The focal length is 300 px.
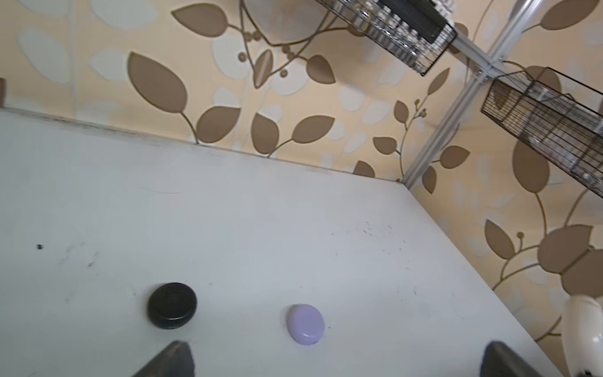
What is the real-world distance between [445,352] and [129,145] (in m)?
0.623

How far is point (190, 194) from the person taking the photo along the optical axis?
51.1cm

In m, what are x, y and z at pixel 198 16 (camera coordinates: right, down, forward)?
(-0.166, -0.269, 0.522)

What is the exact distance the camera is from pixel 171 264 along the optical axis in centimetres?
40.0

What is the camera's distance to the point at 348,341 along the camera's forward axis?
41.3cm

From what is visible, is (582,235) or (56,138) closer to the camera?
(56,138)

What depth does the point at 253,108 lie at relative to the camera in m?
0.653

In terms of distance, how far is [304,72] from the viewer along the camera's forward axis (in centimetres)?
64.0

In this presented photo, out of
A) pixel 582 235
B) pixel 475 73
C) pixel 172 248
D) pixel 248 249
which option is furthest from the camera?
pixel 475 73

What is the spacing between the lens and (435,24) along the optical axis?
1.572 ft

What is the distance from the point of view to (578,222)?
59.8 cm

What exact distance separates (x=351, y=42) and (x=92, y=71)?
1.550ft

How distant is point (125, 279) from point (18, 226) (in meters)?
0.123

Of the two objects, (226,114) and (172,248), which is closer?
(172,248)

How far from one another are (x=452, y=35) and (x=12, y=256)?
666 millimetres

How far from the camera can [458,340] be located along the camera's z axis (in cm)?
49.9

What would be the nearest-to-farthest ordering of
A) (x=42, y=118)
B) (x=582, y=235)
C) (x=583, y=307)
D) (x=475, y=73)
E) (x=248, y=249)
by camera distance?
(x=583, y=307), (x=248, y=249), (x=42, y=118), (x=582, y=235), (x=475, y=73)

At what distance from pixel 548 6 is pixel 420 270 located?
72.1cm

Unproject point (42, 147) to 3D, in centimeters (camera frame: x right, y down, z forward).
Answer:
(-35.7, -5.4, 46.5)

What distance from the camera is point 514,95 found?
69.5 centimetres

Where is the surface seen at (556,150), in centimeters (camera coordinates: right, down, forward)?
(56.5, -7.9, 58.3)

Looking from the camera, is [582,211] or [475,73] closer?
[582,211]

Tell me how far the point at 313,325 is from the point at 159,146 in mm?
407
